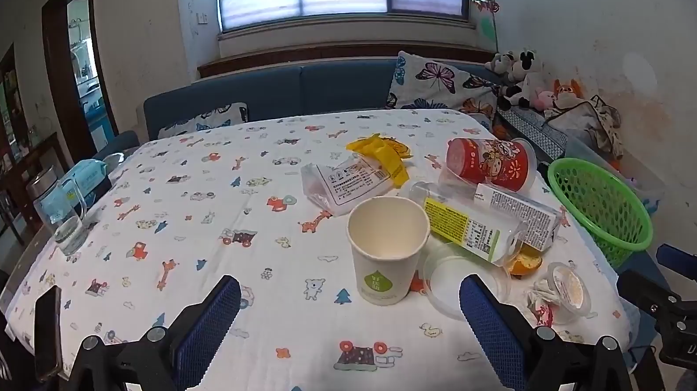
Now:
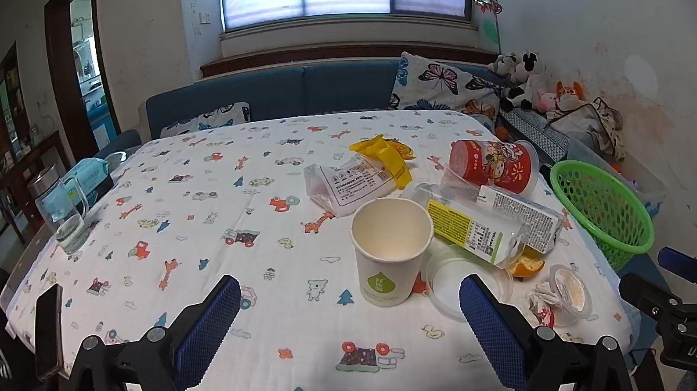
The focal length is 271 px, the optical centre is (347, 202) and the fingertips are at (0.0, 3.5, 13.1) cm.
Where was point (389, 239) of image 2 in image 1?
[386, 238]
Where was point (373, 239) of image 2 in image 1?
[370, 238]
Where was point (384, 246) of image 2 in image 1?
[381, 244]
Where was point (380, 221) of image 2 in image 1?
[377, 219]
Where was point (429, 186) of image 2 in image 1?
[426, 185]
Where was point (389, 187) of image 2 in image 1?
[386, 186]
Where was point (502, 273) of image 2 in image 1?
[500, 271]
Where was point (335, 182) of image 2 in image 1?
[332, 181]
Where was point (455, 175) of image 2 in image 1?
[452, 174]
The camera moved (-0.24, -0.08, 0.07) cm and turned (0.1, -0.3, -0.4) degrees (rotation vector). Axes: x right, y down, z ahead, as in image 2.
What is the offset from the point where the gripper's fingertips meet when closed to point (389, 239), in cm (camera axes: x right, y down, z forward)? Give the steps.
Match in image 1: (386, 238)
Lens distortion: small
With the camera's turn undone = (386, 238) rotated by (-0.1, 0.3, 0.4) degrees = (387, 239)
Parallax in x = 387 − 389 = -2 px, too small to triangulate
Depth by eye ≈ 24.7 cm
Right of the camera = (x − centre x) × depth ÷ focal length = (389 − 347) × 24.7 ÷ 271 = 3.8 cm
Down from the camera = (y − centre y) × depth ÷ focal length = (239 − 202) × 24.7 ÷ 271 = 3.4 cm
Offset = (right, down, depth) − fingertips = (3.8, 3.4, 24.7) − (0.0, 3.5, 13.1) = (3.8, -0.1, 11.6) cm
Between the fingers? no
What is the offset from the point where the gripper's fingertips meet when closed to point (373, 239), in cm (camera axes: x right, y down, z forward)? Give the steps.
Match in image 1: (370, 238)
Lens distortion: small
With the camera's turn undone = (370, 238) rotated by (-0.1, 0.3, 0.4) degrees = (371, 239)
Parallax in x = 371 − 373 = -2 px, too small to triangulate
Depth by eye ≈ 23.9 cm
Right of the camera = (x − centre x) × depth ÷ focal length = (373 − 347) × 23.9 ÷ 271 = 2.3 cm
Down from the camera = (y − centre y) × depth ÷ focal length = (239 − 202) × 23.9 ÷ 271 = 3.3 cm
Offset = (right, down, depth) − fingertips = (2.3, 3.3, 23.9) − (0.0, 3.5, 13.1) = (2.3, -0.2, 10.8) cm
Between the fingers? no
